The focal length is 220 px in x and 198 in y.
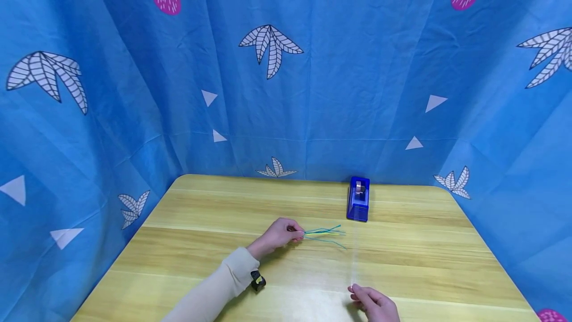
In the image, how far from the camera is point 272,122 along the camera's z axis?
0.641 m

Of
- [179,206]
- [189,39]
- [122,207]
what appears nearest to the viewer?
[189,39]

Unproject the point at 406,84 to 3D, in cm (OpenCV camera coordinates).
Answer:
(30.5, -21.1, 54.3)

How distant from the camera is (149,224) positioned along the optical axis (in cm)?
66.9

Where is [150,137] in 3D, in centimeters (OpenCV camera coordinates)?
(-43.5, -8.4, 70.5)

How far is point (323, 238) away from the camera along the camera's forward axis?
60.7 cm

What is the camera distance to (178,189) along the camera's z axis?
0.792 meters

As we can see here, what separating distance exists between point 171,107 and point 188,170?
0.937 ft

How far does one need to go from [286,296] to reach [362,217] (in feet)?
1.027

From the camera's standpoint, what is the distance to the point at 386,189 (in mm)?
789

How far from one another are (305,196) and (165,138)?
0.532 metres

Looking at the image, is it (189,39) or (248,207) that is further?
(248,207)

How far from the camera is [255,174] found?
80.6 centimetres

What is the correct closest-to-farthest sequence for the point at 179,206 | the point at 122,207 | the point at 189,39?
1. the point at 189,39
2. the point at 122,207
3. the point at 179,206

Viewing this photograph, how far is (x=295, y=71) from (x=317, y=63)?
0.056 metres

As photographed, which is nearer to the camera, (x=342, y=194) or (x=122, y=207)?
(x=122, y=207)

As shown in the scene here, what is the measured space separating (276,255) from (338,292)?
0.584ft

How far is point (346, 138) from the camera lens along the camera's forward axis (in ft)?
2.153

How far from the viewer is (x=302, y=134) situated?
2.142 ft

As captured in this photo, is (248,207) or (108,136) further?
(248,207)

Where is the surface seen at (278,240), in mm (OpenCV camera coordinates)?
(-13, 212, 521)

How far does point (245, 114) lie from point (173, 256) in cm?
47.7

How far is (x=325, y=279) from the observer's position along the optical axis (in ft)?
1.743
